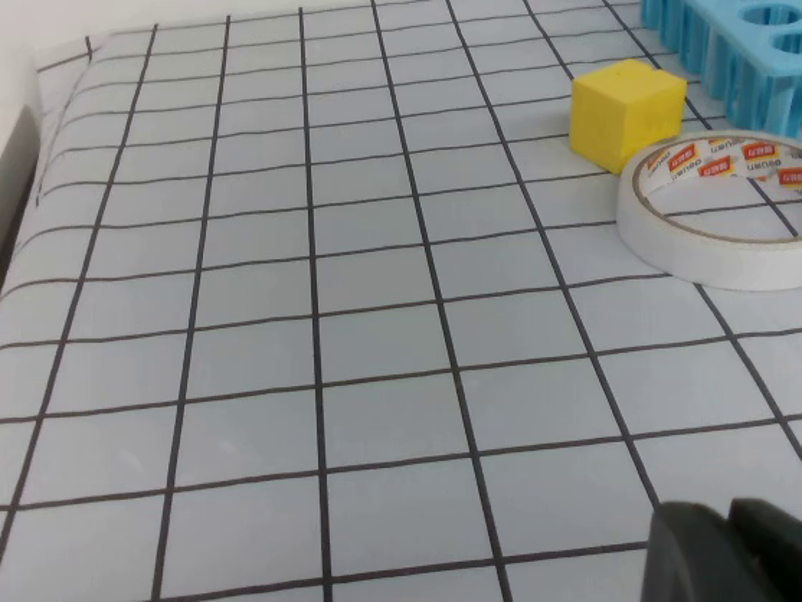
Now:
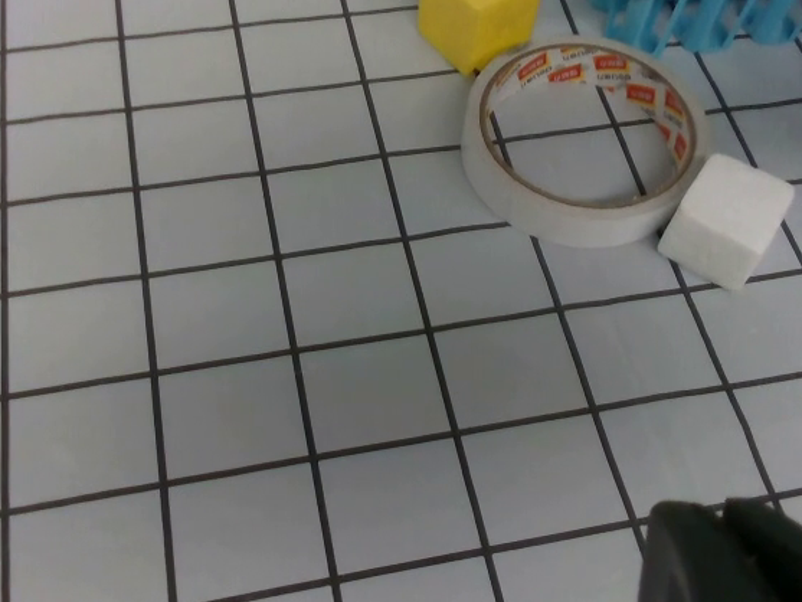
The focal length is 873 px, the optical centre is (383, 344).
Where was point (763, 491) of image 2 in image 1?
out of view
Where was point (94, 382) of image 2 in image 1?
[263, 392]
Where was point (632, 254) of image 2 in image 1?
out of view
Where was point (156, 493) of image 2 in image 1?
[315, 478]
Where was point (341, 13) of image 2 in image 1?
[499, 141]
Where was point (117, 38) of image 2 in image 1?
[305, 164]
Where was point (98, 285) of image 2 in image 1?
[273, 323]
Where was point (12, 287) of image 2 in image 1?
[198, 324]
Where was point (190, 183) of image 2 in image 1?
[361, 253]
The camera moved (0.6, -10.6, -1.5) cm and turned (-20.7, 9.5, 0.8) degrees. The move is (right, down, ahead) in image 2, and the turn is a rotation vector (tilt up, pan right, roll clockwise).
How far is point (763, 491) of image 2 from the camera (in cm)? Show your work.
Match in image 1: out of view, so can't triangulate
Estimated depth ≈ 29.6 cm
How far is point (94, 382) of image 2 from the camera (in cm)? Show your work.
Match in image 1: (263, 392)
Lens distortion: small
Corrected for the turn = (263, 392) rotated by (20.7, -9.5, -0.8) degrees = (98, 66)
Disparity in y = 66 − 382 = -316 px
Pixels from centre = 66 − 344 = -278 px
Depth = (focal length × move down − pixels from centre × move ahead) / disparity = (873 × (-10.6) − (-278) × (-1.5)) / (-316) = (-9253.8 − 417) / (-316) = -9670.8 / (-316) = 30.6 cm
